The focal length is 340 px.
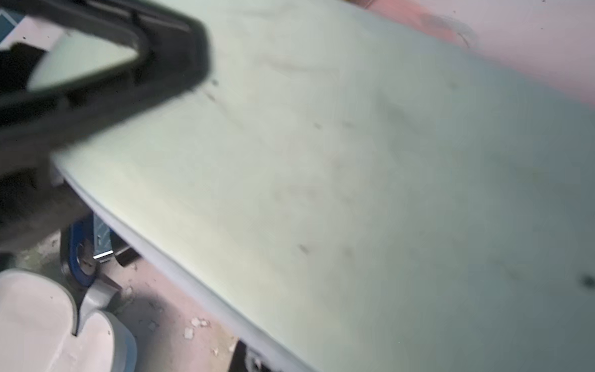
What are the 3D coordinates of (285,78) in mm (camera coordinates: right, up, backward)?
(-4, 28, -93)

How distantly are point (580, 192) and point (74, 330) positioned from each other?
0.307 m

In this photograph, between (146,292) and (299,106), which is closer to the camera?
(299,106)

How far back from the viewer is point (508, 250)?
86 mm

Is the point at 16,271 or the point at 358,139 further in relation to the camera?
the point at 16,271

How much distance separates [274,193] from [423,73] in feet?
0.175

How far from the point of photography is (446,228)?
0.283 ft

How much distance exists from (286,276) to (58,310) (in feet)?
0.892

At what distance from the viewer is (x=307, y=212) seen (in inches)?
3.27

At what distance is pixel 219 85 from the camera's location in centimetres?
9.0

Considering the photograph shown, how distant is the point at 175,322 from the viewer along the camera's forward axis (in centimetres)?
25.1

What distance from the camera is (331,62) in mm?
95

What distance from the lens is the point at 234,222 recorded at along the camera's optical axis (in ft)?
0.263

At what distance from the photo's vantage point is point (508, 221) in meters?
0.088

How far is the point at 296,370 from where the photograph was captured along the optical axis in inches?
3.00

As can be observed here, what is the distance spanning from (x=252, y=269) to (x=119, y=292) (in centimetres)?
23.9

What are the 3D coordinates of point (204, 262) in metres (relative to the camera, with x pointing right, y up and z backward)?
(-0.022, -0.016, -0.077)

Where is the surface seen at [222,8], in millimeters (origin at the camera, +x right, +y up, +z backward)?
(-23, 50, -97)

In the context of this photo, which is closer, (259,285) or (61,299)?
(259,285)

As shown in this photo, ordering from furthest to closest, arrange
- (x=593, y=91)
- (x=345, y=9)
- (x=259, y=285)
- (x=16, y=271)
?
(x=593, y=91) → (x=16, y=271) → (x=345, y=9) → (x=259, y=285)

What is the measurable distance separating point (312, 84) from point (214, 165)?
34mm

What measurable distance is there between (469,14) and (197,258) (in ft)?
1.098

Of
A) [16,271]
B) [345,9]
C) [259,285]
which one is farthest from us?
[16,271]
